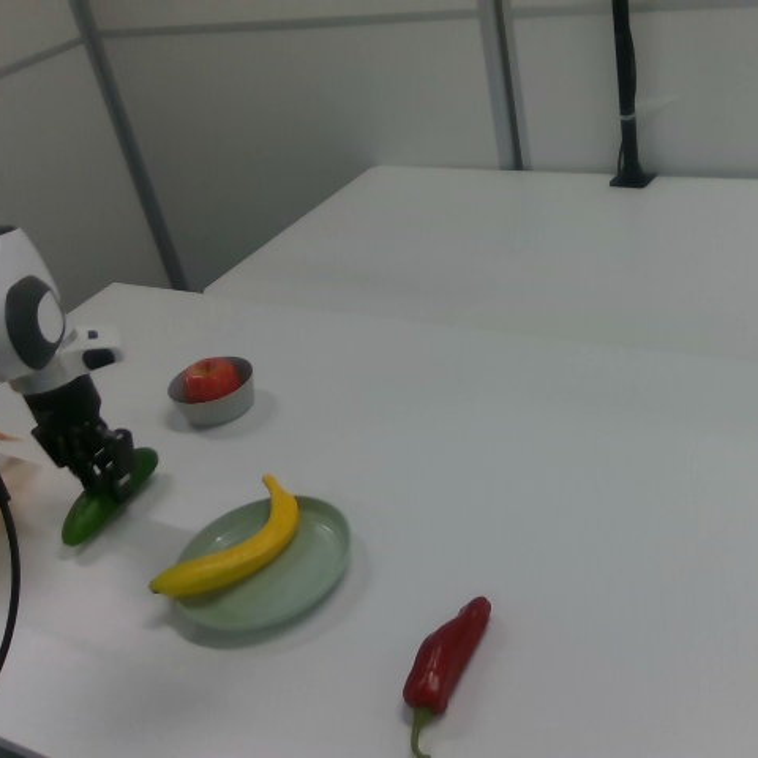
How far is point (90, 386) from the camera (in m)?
1.11
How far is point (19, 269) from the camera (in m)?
0.99
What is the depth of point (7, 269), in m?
0.97
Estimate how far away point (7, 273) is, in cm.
96.6
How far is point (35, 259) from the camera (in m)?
1.02
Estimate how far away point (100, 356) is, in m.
1.08
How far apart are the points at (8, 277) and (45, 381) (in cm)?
13.9
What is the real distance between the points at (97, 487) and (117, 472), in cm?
8.8
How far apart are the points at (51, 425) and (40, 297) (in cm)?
18.9
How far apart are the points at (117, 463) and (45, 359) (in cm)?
19.5
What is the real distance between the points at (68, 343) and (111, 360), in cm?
4.8
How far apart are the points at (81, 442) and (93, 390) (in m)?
0.06
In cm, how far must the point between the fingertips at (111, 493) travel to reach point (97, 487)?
2.4
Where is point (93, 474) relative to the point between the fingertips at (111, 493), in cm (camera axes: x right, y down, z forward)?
-2.3, -2.3, 0.3
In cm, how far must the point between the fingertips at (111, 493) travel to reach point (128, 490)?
3.6
